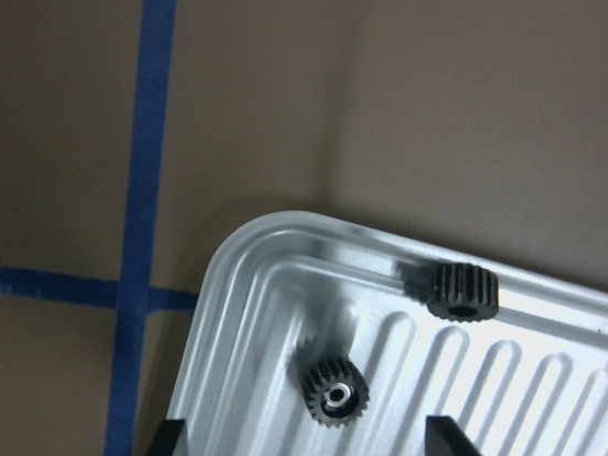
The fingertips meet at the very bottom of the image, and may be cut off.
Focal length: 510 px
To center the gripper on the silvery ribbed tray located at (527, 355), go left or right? Right.
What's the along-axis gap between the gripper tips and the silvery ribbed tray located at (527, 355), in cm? Roughly 2.5 centimetres.
